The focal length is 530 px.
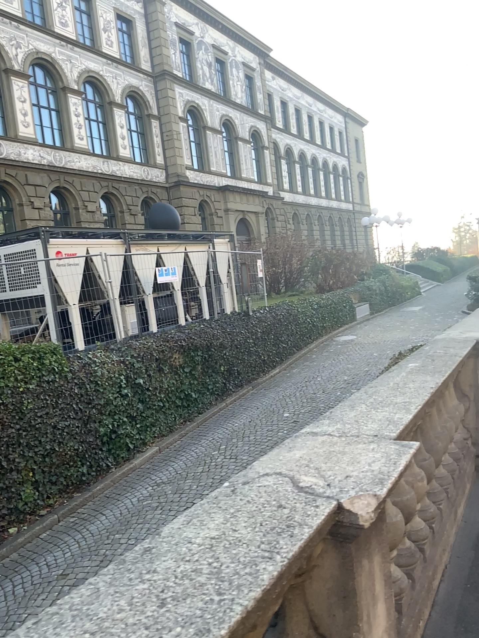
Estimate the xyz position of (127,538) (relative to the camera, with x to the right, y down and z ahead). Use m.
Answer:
(-0.25, 0.51, 1.18)

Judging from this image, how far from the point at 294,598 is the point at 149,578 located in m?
0.68

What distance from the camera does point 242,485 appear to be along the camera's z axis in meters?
1.37

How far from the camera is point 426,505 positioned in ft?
9.40

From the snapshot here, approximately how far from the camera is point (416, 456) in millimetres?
2877

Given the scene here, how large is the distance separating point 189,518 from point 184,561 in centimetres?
19

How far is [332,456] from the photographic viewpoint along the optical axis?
1567 millimetres

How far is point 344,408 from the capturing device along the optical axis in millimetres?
2104

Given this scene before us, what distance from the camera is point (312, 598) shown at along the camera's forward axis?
1.47m

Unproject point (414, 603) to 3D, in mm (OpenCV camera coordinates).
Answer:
(758, 1257, 2279)

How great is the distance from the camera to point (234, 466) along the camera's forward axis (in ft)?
5.11

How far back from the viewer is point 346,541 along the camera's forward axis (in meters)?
1.41

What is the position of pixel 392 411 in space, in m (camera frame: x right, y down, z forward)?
(0.60, 0.39, 2.05)

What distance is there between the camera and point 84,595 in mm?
952
